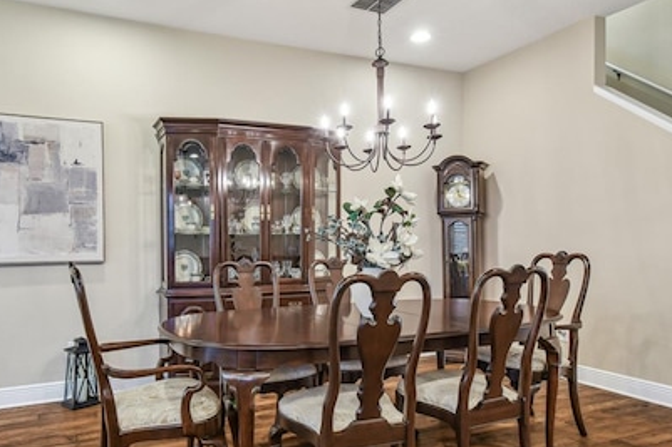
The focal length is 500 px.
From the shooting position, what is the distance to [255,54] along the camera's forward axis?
4.39 m

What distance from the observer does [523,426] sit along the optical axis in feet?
7.51

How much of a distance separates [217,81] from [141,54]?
2.05 feet

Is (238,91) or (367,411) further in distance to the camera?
(238,91)

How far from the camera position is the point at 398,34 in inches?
173

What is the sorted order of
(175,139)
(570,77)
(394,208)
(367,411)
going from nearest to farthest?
1. (367,411)
2. (394,208)
3. (175,139)
4. (570,77)

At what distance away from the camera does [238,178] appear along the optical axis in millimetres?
3930

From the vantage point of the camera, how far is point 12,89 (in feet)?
11.3

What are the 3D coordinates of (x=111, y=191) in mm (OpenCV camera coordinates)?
(-1739, -244, 3735)

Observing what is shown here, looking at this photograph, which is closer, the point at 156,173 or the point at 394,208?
the point at 394,208

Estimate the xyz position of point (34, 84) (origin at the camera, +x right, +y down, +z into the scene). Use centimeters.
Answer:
(-220, -101, 352)

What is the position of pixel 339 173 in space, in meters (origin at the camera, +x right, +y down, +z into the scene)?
(0.01, -0.42, 4.31)

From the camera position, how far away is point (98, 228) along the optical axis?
3.63 metres

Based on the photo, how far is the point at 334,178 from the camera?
4.39 metres

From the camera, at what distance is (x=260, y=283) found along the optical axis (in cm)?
395

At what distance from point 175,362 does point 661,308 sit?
3.46 meters

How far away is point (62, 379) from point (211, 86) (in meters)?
2.60

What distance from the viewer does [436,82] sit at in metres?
5.34

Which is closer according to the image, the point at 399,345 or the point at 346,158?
the point at 399,345

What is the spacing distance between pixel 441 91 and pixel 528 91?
34.4 inches

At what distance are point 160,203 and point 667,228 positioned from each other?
372cm

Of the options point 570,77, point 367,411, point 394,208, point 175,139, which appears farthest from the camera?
point 570,77

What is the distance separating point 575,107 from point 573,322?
209cm
